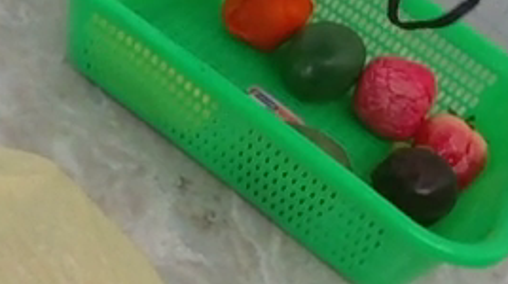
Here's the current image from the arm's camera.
To bring the red fruit near (395, 89) to the horizontal middle of the image, push it to the left.
Measured along the camera's axes, the move that sends the red fruit near (395, 89) to where the dark green fruit near (325, 59) is comes to 5.6 centimetres to the left, 2.4 centimetres up and 0.2 centimetres back.
